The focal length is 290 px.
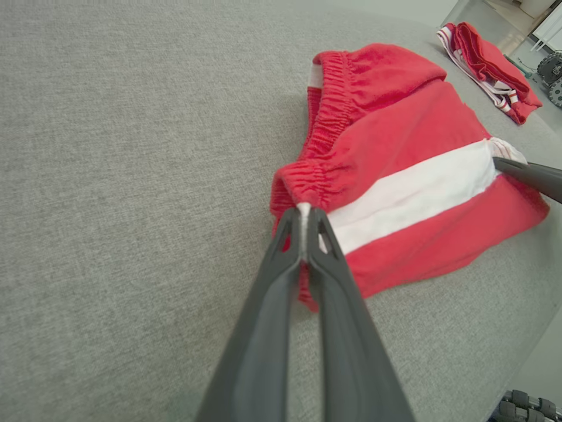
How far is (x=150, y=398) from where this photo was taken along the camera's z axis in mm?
114

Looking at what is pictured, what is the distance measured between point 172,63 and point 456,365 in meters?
0.28

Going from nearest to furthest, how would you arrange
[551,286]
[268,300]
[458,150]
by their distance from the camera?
1. [268,300]
2. [458,150]
3. [551,286]

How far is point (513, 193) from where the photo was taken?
0.871 feet

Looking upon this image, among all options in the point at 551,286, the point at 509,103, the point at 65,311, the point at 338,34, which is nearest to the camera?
the point at 65,311

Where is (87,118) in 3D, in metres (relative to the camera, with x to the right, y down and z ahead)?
(-0.108, -0.052, 0.159)

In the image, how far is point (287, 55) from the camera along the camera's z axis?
256 mm

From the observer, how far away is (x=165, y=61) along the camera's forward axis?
0.664ft

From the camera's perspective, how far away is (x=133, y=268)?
0.13 meters

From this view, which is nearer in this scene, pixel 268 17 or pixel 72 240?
pixel 72 240

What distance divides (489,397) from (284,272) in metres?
0.20

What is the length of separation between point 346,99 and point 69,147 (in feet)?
0.51

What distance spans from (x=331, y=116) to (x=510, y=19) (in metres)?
4.81

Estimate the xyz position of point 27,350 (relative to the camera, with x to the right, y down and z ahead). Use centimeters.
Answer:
(-9.4, 5.2, 10.7)

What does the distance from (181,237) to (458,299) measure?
186 mm

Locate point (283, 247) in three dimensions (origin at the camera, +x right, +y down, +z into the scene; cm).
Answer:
(0.1, 1.1, 8.9)

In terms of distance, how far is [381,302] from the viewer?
0.551 feet

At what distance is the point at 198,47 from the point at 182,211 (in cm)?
14.9

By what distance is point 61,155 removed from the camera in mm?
144

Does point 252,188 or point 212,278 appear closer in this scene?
point 212,278

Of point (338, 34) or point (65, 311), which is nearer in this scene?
point (65, 311)

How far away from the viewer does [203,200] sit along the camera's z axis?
157mm

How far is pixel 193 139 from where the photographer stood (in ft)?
0.57
